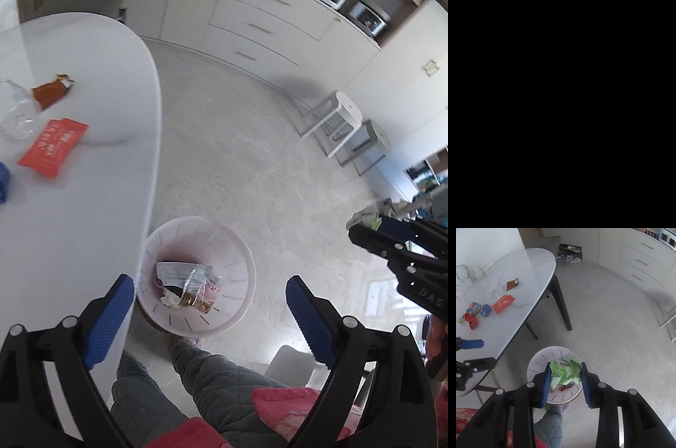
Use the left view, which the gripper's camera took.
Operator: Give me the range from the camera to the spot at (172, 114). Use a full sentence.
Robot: Relative to the camera, the spot at (172, 114) sits at a depth of 1.130 m.
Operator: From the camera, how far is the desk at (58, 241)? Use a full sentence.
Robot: In camera coordinates, the desk at (58, 241) has a depth of 0.154 m.
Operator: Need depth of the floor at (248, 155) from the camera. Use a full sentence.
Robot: Relative to the camera, the floor at (248, 155) sits at a depth of 1.225 m.
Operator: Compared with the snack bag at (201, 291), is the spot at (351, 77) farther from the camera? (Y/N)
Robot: Y
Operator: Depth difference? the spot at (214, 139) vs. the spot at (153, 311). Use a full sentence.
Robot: Along the depth axis, the spot at (214, 139) lies beyond the spot at (153, 311) by 0.787 m.
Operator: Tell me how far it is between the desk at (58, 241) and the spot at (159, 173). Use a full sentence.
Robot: The vector from the desk at (58, 241) to the spot at (159, 173) has a length of 0.906 m.
